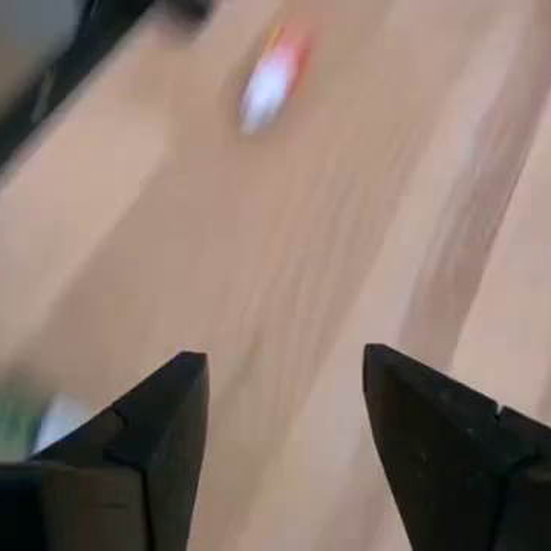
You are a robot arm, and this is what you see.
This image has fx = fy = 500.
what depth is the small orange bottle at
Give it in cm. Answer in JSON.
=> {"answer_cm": 21.0}
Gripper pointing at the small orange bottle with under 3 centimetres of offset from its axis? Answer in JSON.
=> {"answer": false}
